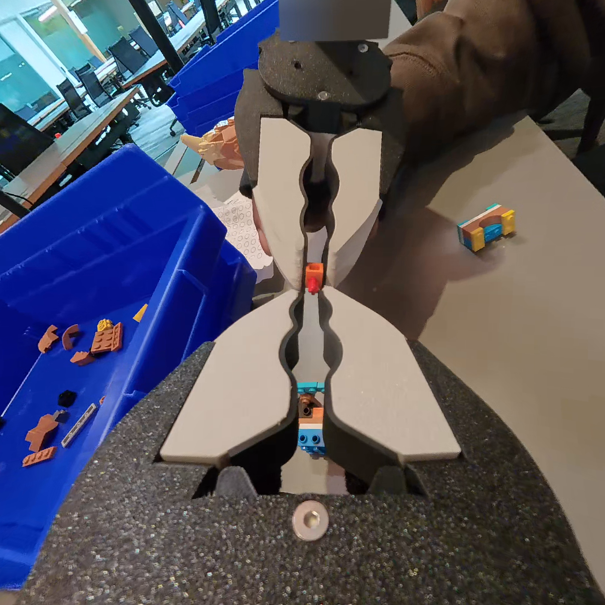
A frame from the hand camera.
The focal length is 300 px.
In this picture, how far from the camera is the grey table at (538, 364), in cm? Digits only.
16.5
In this picture, how far from the camera is the spot at pixel (377, 347), in cm? Digits only.
9.1
In this picture, how far from the camera is the spot at pixel (37, 251), in cm? Digits only.
27.3
